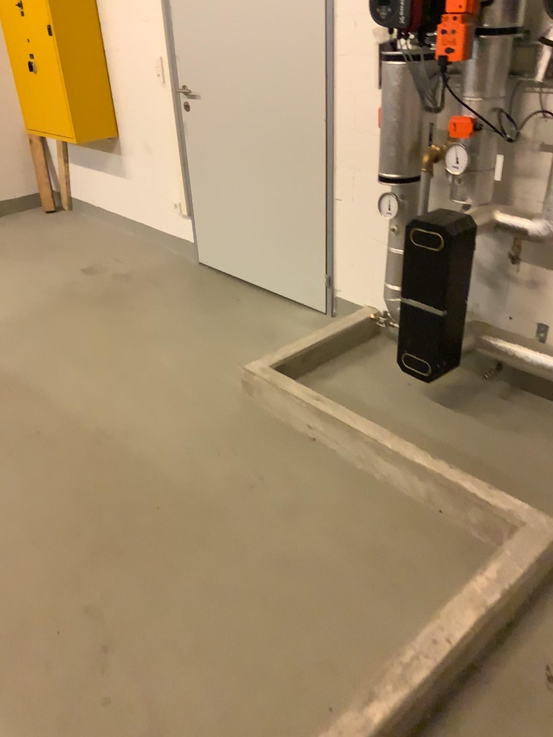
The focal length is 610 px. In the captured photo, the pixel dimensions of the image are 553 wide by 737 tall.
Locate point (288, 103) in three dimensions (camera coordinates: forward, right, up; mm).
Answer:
(2863, 59, 1197)

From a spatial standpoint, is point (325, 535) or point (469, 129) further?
point (469, 129)

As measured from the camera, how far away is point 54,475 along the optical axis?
2184 millimetres

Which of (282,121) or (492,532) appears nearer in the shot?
(492,532)

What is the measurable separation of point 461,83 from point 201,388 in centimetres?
152

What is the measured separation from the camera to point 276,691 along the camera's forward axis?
1.46 m

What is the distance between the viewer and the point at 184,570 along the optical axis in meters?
1.79

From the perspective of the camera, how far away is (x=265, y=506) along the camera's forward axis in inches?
78.9

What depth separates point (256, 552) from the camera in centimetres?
183

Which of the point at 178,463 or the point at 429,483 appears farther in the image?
the point at 178,463

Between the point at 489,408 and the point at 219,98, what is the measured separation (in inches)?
83.1

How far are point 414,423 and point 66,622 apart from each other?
137 cm

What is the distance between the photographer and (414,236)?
2049 millimetres

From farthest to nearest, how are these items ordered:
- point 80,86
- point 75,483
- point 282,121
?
point 80,86 > point 282,121 > point 75,483

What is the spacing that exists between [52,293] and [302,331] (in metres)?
1.61

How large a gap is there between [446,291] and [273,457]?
845 millimetres

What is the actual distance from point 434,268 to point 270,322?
1215 mm

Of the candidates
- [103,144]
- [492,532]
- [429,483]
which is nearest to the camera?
[492,532]

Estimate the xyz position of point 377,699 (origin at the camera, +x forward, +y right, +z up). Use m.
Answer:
(1.42, 0.24, -0.78)

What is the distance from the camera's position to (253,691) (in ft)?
4.80

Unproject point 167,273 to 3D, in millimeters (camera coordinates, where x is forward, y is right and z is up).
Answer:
(3818, -672, 541)

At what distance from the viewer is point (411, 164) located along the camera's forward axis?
2.23 metres

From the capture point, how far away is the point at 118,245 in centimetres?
430
